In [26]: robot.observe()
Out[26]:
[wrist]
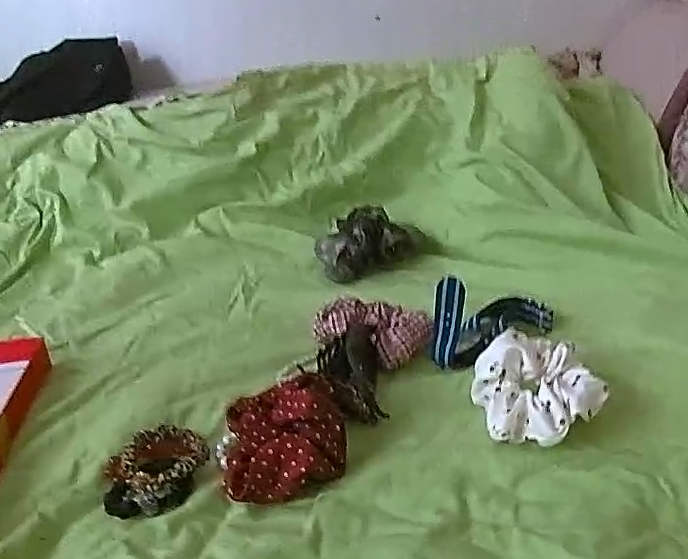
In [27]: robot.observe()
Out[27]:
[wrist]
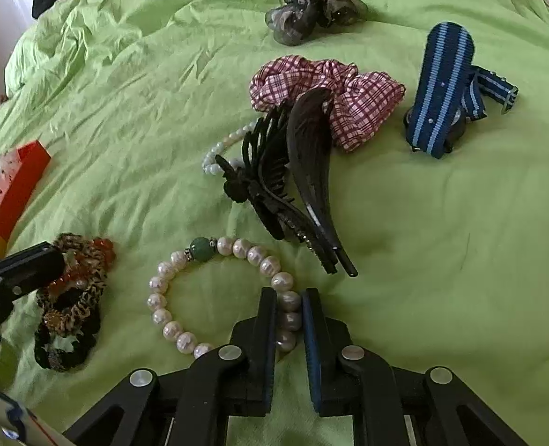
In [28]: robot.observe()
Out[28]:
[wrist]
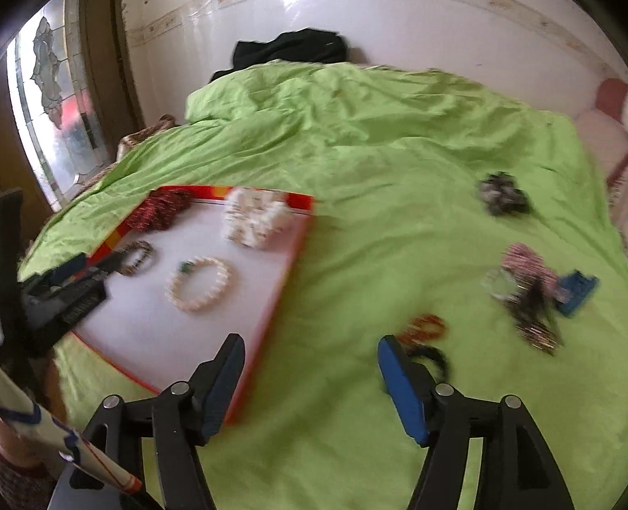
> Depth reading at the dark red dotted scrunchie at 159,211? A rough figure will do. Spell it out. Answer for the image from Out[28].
Twelve inches
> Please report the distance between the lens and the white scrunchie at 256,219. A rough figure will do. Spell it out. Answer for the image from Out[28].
Eleven inches
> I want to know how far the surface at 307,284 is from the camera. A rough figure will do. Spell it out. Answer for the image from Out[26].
Twenty-four inches
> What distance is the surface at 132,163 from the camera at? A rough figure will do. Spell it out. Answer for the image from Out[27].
Seven inches
